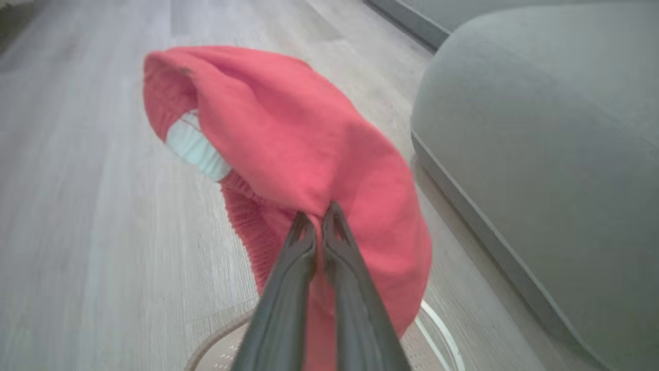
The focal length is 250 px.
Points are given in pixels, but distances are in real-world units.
Euclidean distance the spot at x=97, y=258 to the spot at x=436, y=115: 731mm
the spot at x=522, y=104 observed depth: 325mm
the spot at x=97, y=258 range from camera: 497mm
the spot at x=436, y=115 vs the spot at x=76, y=199 closest: the spot at x=436, y=115
extra depth of the spot at x=341, y=23 over the spot at x=111, y=128: 498mm
the spot at x=255, y=30 depth (from camera): 1167mm
real distance the spot at x=522, y=104 to the spot at x=255, y=30: 1185mm
the spot at x=76, y=199 to the spot at x=341, y=23 dist: 1238mm
